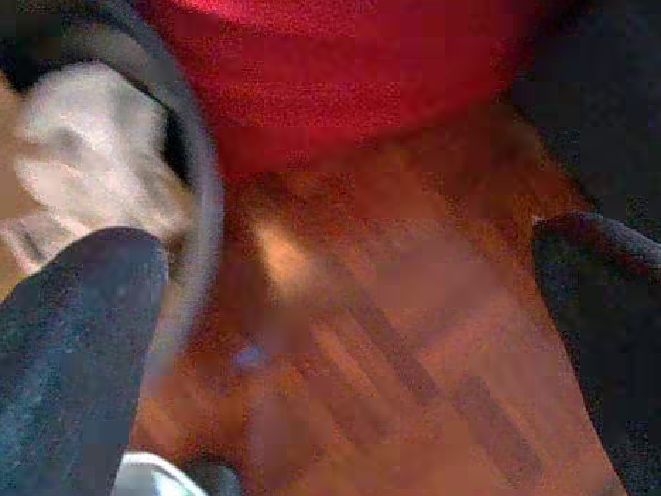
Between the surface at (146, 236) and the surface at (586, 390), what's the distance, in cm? 7.5 cm.
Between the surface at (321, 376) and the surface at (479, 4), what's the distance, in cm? 36.3 cm.
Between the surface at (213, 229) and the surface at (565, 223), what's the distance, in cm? 22.2 cm.
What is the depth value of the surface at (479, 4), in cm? 42.4 cm.
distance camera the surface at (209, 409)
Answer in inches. 22.0 in.
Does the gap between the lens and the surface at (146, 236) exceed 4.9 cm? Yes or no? Yes.
